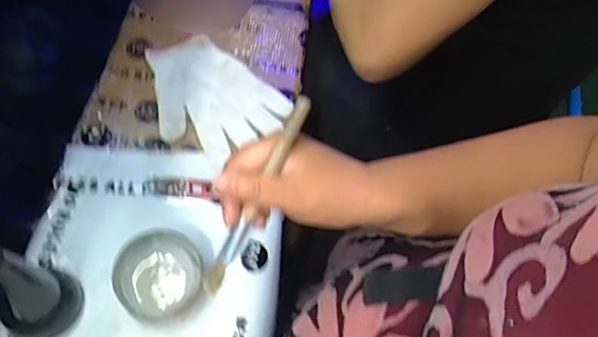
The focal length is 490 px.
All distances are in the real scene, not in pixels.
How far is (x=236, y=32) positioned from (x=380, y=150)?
331mm

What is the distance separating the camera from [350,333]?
1.098 ft

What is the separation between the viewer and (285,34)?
684 millimetres

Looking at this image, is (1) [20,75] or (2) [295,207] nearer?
(2) [295,207]

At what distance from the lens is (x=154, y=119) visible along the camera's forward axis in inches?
23.12

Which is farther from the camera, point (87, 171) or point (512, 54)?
point (512, 54)

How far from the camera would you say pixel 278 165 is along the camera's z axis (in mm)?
338

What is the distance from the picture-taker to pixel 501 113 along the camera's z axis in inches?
28.61

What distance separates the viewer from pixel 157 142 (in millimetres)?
573

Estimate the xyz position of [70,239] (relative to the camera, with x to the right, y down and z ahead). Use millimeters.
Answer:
(-237, 74, 504)

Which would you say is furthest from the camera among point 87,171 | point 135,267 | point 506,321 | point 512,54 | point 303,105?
point 512,54

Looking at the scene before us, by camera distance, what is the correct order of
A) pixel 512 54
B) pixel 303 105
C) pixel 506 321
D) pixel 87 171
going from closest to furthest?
pixel 506 321 < pixel 303 105 < pixel 87 171 < pixel 512 54

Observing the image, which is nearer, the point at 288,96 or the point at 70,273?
the point at 70,273

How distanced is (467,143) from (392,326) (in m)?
0.162

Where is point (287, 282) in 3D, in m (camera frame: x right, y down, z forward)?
(-0.015, 0.151, 0.640)

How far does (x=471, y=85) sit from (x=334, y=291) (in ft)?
1.309

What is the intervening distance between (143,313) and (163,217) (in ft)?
0.378

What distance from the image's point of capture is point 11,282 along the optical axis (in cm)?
37.0

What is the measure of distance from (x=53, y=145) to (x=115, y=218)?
19.1 cm

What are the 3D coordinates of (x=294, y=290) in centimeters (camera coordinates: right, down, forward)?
(-0.6, 16.1, 64.1)

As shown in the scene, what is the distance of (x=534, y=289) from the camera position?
22.4 centimetres

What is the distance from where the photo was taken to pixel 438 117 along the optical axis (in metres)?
0.741

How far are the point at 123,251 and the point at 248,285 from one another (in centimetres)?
13.0
